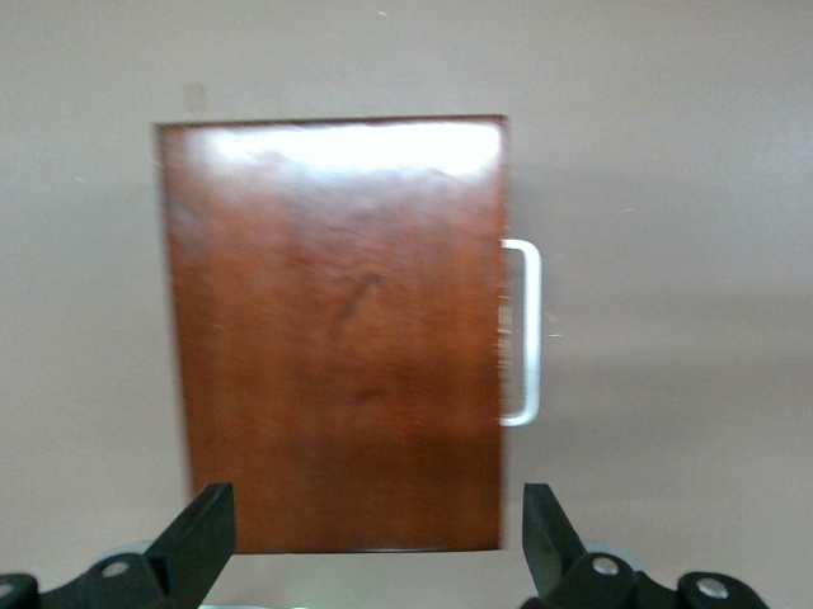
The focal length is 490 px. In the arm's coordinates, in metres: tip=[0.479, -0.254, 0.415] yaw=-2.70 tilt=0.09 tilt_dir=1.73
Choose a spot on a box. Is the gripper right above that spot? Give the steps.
Box: at (338, 338)
Spot straight below the gripper: (403, 343)
Error right in the image ≈ -0.049 m
Error up in the image ≈ 0.006 m
Image right, in the arm's axes = (cos(yaw), sin(yaw)) = (cos(-2.70), sin(-2.70)) = (-0.904, -0.427)
Image up, in the arm's axes = (-sin(yaw), cos(yaw)) = (0.427, -0.904)
Move = error right * image right + error up * image up = -0.049 * (-0.904, -0.427) + 0.006 * (0.427, -0.904) = (0.047, 0.015) m
New position = tip + move = (0.479, -0.254) + (0.047, 0.015) = (0.526, -0.239) m
Distance to move = sqrt(0.047^2 + 0.015^2) = 0.049 m
Lined up (within 0.02 m)? 0.049 >= 0.02, so no
